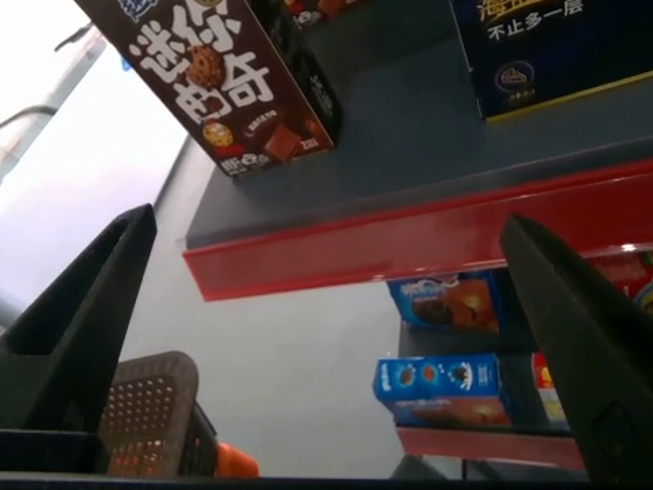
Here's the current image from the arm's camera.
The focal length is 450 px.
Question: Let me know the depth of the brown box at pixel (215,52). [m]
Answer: 0.243 m

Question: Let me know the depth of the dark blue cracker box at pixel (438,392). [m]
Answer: 0.475 m

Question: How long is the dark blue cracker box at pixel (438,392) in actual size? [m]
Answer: 0.135 m

